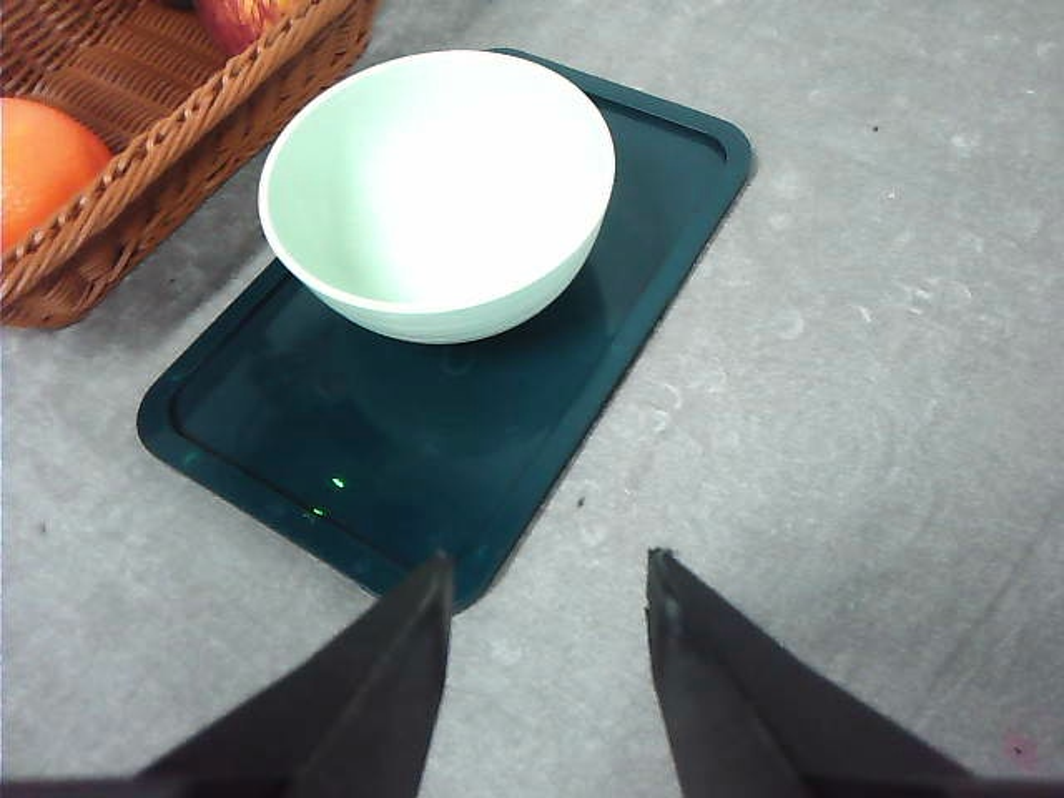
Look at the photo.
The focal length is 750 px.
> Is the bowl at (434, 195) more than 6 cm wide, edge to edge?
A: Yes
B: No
A
